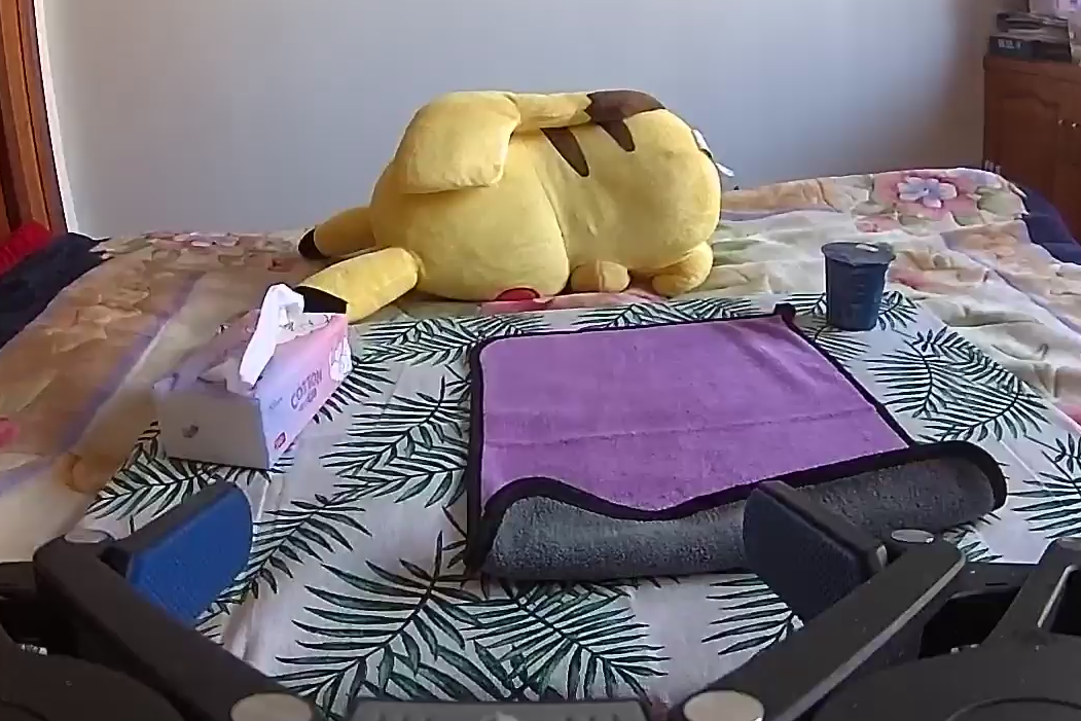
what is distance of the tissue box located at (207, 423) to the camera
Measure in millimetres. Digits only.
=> 474
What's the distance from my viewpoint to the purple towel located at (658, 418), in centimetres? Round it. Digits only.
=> 51
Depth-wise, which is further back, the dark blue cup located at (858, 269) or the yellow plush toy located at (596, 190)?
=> yellow plush toy
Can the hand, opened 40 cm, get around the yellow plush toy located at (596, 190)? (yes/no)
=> Yes.
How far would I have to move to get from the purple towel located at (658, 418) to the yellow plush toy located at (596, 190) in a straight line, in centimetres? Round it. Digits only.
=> 36
